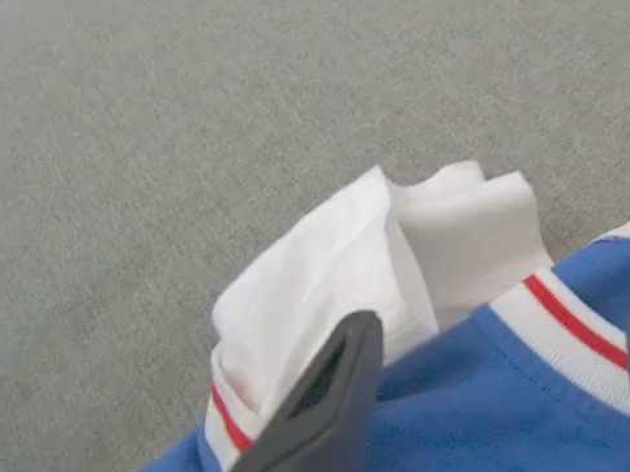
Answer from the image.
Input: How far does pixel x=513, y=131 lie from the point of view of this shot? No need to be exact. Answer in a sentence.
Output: Its depth is about 24 centimetres.
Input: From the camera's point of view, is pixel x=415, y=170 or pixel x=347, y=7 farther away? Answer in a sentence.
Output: It's pixel x=347, y=7.
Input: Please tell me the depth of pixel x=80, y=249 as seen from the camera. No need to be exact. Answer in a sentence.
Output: Pixel x=80, y=249 sits about 28 centimetres away.
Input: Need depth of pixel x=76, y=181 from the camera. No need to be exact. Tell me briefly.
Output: About 30 centimetres from the camera.
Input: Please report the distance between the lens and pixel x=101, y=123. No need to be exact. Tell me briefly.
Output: Looks like 32 centimetres.
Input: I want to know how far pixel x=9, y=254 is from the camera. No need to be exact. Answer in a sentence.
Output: It's 30 centimetres away.
